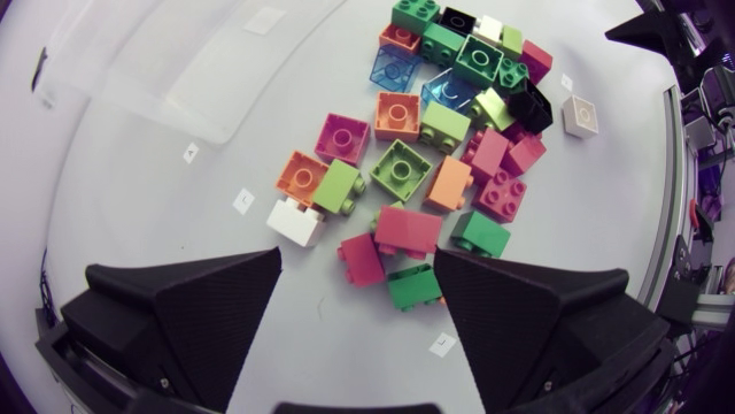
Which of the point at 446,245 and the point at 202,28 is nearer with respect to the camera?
the point at 446,245

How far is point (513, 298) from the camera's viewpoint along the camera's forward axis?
0.054 metres

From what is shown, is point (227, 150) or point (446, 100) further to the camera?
point (227, 150)

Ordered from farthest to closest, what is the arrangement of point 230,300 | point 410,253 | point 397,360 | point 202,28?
point 202,28
point 397,360
point 410,253
point 230,300

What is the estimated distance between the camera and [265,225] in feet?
0.651

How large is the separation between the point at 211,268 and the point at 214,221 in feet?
0.547

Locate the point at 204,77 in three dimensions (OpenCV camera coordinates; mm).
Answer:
(-166, -121, 233)

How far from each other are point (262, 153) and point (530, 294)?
0.208 meters

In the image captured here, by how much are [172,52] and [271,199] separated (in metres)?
0.216

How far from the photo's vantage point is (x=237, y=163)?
0.210m

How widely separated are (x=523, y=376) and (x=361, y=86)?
0.218 metres

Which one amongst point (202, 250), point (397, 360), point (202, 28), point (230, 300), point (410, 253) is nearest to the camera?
point (230, 300)

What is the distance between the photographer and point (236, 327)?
67 millimetres

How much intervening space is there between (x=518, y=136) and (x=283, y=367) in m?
0.265

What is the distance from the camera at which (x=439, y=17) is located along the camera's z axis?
0.191m

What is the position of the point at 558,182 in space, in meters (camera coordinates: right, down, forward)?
(0.178, -0.005, 0.179)

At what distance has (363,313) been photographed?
0.589 ft

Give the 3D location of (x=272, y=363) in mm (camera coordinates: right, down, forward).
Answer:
(-72, 151, 178)

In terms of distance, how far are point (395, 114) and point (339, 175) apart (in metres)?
0.064

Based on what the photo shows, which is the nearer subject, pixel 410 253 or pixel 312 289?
pixel 410 253

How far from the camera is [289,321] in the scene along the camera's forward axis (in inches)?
7.22

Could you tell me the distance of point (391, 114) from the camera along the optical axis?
18.3cm

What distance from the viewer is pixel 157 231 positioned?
0.209 metres
